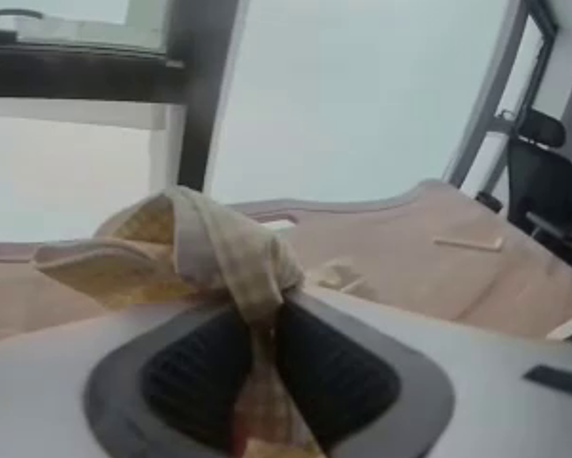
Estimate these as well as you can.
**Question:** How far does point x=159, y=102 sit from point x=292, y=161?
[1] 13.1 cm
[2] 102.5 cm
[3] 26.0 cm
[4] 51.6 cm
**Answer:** 4

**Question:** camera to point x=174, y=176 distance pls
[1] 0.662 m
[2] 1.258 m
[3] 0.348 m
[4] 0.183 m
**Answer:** 1

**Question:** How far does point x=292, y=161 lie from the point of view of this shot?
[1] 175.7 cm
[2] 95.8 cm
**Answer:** 2

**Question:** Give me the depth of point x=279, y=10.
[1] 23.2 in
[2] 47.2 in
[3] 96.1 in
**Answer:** 1

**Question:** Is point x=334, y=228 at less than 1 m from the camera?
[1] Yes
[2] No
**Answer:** 1

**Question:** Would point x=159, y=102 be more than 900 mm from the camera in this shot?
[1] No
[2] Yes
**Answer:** 1

